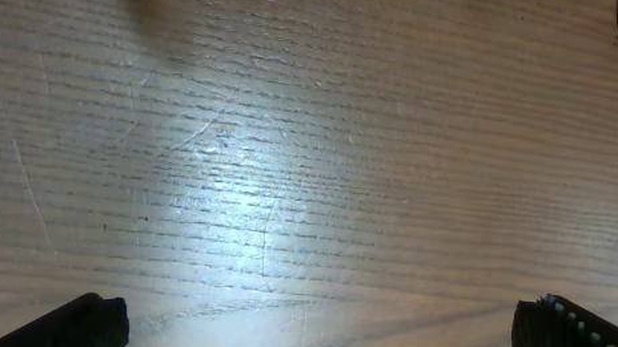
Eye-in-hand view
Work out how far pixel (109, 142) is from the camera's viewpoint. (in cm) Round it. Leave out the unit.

15

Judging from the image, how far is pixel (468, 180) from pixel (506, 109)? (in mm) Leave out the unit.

34

